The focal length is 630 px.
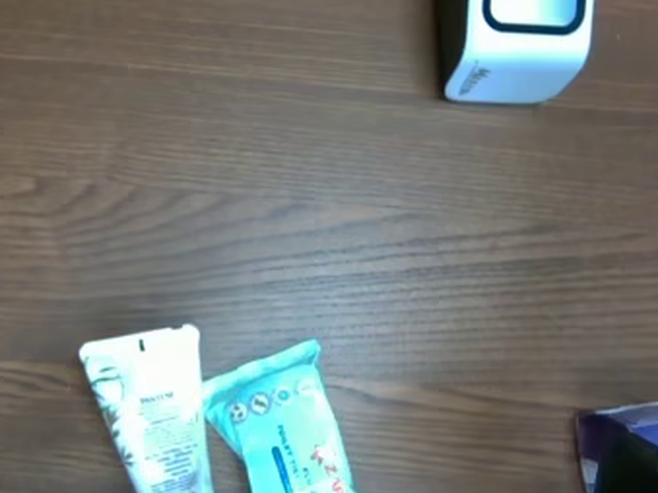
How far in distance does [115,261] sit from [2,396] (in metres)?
0.11

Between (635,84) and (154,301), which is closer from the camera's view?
(154,301)

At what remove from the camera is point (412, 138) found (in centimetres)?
47.5

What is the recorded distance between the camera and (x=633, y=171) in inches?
19.98

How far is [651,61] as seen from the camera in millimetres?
533

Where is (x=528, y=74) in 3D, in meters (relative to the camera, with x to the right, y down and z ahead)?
(0.138, -0.120, 0.457)

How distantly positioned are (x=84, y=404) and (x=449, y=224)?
0.28 meters

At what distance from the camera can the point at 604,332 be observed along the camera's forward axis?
18.66 inches

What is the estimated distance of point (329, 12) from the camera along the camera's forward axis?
1.584 ft

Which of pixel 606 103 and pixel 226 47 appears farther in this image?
pixel 606 103

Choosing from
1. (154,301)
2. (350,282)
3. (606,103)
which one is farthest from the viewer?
(606,103)

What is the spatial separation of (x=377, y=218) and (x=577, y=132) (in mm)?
175

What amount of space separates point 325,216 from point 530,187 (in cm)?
15.8

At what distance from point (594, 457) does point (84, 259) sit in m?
0.36

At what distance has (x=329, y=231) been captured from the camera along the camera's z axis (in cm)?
44.6

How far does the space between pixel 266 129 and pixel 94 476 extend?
0.26 metres

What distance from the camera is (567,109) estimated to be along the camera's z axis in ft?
1.67

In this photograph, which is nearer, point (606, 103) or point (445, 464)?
point (445, 464)

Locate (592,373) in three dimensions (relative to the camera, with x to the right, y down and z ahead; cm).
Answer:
(18.3, 8.9, 46.6)

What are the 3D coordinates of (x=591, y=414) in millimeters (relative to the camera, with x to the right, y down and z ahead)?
(178, 116, 456)

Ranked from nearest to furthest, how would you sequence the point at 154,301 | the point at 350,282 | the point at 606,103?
1. the point at 154,301
2. the point at 350,282
3. the point at 606,103

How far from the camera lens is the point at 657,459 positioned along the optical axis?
86 mm

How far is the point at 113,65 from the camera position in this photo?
0.44 meters
